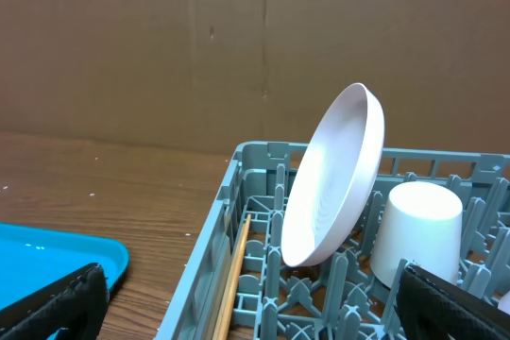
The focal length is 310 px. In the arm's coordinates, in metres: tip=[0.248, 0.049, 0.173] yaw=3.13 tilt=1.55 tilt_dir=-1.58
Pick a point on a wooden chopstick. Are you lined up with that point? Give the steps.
Wooden chopstick: pixel (223, 320)
Spot straight below the gripper: below the picture
Offset right in the picture: about -0.022 m
Offset up in the picture: about 0.099 m
Picture right, in the arm's axes = (cos(yaw), sin(yaw)) = (cos(3.13), sin(3.13)) = (-1.000, 0.012)
Picture up, in the arm's axes = (-sin(yaw), cos(yaw)) = (-0.012, -1.000)
Move = offset right * picture right + offset up * picture up = -0.022 * (-1.000, 0.012) + 0.099 * (-0.012, -1.000) = (0.021, -0.099) m
Target = tip + move = (0.248, 0.049) + (0.021, -0.099) = (0.269, -0.050) m
Distance to move = sqrt(0.021^2 + (-0.099)^2) = 0.101 m
Lined up (within 0.02 m)? 0.101 >= 0.02, so no
